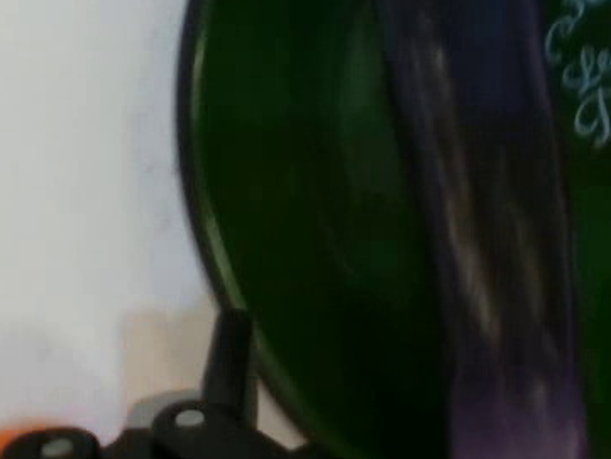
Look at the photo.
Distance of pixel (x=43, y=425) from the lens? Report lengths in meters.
About 0.294 m from the camera.
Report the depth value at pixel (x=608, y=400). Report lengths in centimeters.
The depth is 25.7 cm.
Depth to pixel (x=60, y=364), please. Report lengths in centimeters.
29.4 cm.
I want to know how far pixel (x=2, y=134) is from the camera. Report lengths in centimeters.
About 30.0 cm from the camera.
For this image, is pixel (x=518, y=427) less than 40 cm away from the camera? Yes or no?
Yes.
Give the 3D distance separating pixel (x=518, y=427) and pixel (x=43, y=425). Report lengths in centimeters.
Roughly 13.6 cm in a straight line.
